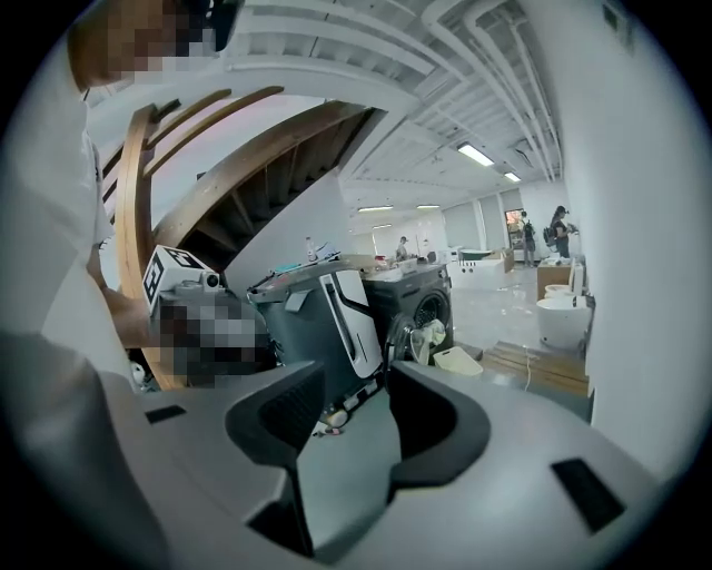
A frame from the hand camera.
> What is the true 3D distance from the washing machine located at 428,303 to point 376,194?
3.73 meters
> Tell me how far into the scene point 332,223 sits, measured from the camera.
2.32 meters
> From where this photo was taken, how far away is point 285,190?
1.58 meters
